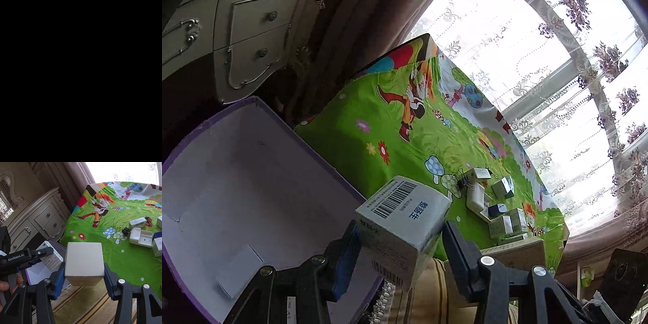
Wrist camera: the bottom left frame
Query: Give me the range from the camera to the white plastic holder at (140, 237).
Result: About 25.2 cm.
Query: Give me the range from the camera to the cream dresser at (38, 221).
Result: About 60.4 cm.
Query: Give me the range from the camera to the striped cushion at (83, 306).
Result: About 14.5 cm.
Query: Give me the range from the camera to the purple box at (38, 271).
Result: About 49.2 cm.
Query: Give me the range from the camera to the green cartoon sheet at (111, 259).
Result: About 25.9 cm.
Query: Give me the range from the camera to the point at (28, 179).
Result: About 69.0 cm.
